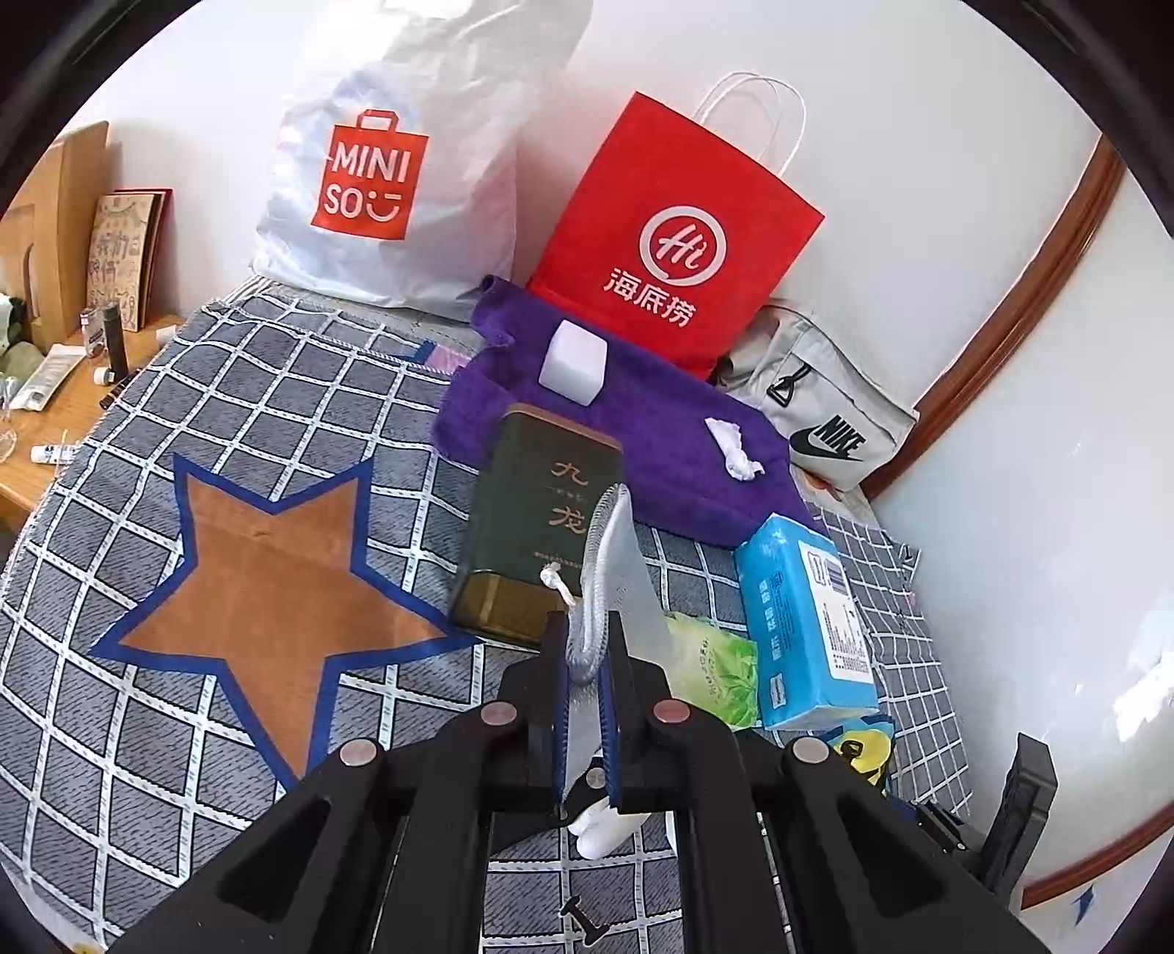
For a narrow frame that holds only half the photo, right or left, which half should go in so the part of the Miniso bag @ (389,207) is excluded? -> right
If my eyes are on the white sponge block @ (577,356) and I'm where the camera is, should I glance left or right to spot the blue tissue pack? -> right
Would turning the camera to the right make the Miniso bag @ (389,207) drift toward the edge of the frame? -> yes
Someone told to hand over the right one of the blue tissue pack and the white sponge block @ (577,356), as seen in this photo, gives the blue tissue pack. Was that wrong? -> no
Applying a synthetic depth-of-field filter focused right near the lens, which would lose less detail, the white tissue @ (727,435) or the blue tissue pack? -> the blue tissue pack
